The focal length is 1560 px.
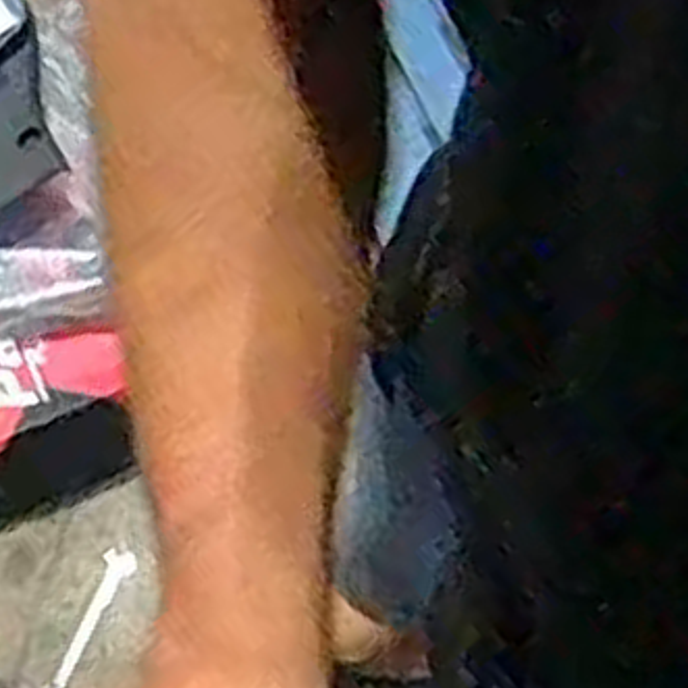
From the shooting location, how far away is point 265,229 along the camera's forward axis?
366 millimetres

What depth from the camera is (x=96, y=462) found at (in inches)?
54.53

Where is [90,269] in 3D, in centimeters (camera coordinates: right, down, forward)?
(-22.1, -6.5, 134.5)

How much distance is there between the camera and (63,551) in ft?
4.506

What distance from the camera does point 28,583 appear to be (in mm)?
1360

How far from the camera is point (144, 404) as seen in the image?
369 mm

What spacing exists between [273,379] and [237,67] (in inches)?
3.01

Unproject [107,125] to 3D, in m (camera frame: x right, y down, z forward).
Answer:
(-0.060, -0.055, 0.390)

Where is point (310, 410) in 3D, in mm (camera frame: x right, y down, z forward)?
(-8, 15, 368)

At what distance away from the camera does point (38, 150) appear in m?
1.425

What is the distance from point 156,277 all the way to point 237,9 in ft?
0.223

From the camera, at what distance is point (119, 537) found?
1.379 meters

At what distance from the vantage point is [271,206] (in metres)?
0.367

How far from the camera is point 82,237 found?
1358 millimetres

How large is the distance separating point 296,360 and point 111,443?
104.1cm

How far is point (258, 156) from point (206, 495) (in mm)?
81
